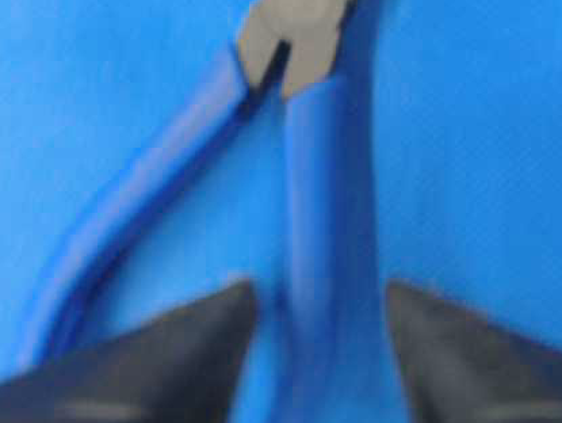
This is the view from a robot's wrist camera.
> Tell me the distance from the viewpoint to the nipper at (316, 134). Measure in centimetres. No need to be exact. Just the number.
15
> How far into the scene is the surface at (259, 140), counting from the camera? Measure in centimetres. No need to be exact. Just the number.
16
> Range to the surface at (515, 73)? Measure in centimetres. No need to be exact. Just the number.
15
> For this image, determine the depth of the surface at (425, 3). Measure in centimetres. No need to be exact. Just the number.
15
> What's the distance from my viewpoint to the surface at (519, 416)? Measure in centimetres. No need to be exact. Just the number.
9
> From the camera's point of view, is the surface at (73, 385) more than 22 centimetres away? Return a boolean.
False
